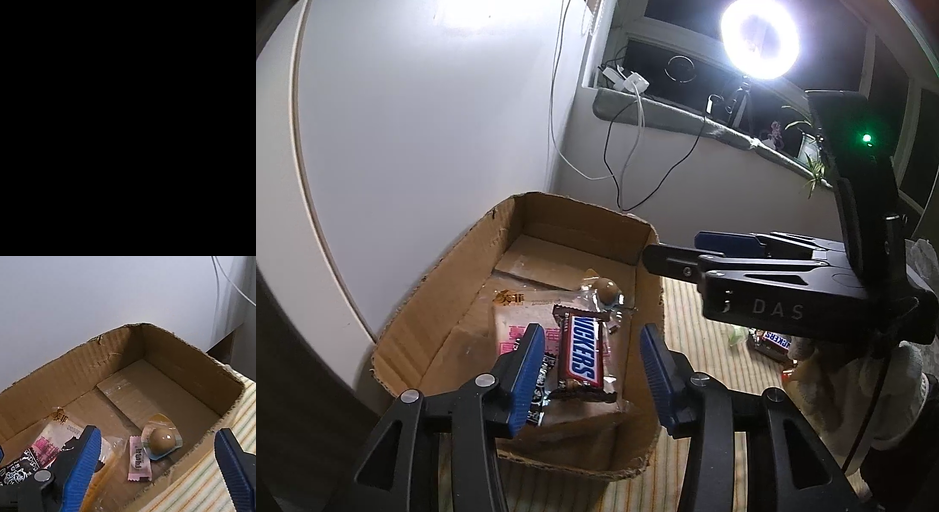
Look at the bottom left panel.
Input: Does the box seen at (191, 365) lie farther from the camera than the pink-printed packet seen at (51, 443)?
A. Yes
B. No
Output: A.
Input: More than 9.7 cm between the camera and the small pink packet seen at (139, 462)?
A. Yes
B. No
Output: A.
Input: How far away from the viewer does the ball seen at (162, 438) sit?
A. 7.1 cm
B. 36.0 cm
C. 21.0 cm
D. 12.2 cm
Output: C.
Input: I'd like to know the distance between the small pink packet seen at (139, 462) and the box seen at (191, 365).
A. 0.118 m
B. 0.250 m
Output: A.
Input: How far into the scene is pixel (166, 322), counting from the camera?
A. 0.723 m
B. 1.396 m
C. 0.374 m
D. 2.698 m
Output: C.
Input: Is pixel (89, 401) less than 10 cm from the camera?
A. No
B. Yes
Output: A.
